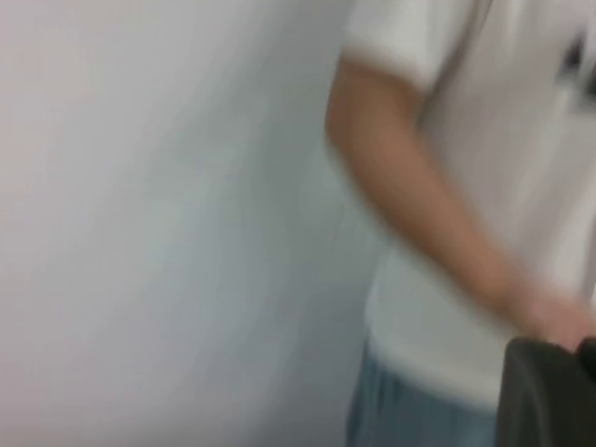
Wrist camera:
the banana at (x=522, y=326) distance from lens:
No banana in view.
pixel of the person:
(x=481, y=111)
